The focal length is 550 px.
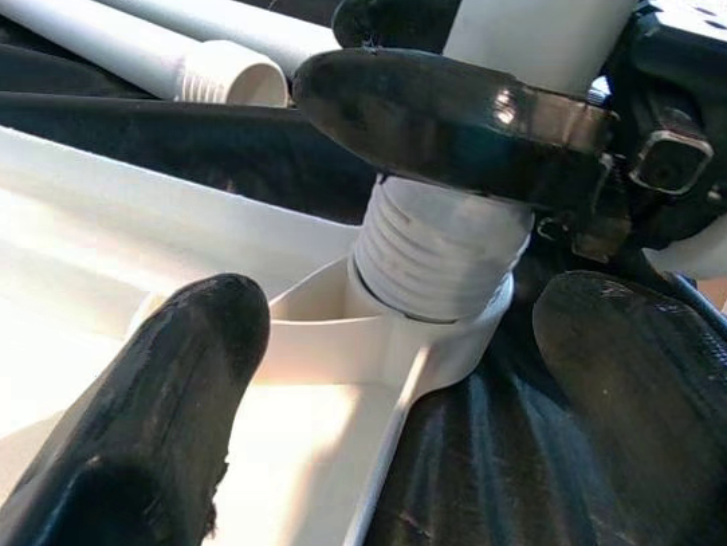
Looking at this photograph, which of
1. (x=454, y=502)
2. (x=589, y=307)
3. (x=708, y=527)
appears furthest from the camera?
(x=454, y=502)

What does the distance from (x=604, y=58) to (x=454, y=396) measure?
95 mm

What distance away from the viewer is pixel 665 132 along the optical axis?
0.10 meters

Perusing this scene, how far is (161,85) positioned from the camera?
29.2 cm

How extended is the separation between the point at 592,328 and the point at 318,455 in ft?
0.28

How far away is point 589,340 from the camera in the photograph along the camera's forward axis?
82mm

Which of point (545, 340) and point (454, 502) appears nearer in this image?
point (545, 340)

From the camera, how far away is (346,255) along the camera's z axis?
166 mm

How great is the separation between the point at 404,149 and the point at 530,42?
3.1 centimetres

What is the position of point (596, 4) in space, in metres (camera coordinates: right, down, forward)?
(0.041, -0.047, 0.094)

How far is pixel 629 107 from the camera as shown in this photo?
10.2cm

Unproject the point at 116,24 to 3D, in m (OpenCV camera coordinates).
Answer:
(-0.151, -0.151, 0.325)

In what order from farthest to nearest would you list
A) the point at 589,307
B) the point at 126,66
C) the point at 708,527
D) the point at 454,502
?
the point at 126,66 → the point at 454,502 → the point at 589,307 → the point at 708,527

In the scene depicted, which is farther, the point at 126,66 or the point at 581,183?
the point at 126,66

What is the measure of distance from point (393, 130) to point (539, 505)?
97 millimetres

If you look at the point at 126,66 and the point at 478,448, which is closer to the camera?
the point at 478,448

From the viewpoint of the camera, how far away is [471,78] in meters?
0.10

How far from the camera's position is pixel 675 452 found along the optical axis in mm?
64

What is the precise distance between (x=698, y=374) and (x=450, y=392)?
0.310ft

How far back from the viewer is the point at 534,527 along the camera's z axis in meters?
0.13

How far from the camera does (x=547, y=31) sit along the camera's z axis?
0.10 m

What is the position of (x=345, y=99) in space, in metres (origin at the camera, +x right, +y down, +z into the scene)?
(-0.003, -0.032, 0.099)

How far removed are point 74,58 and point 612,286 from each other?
381mm
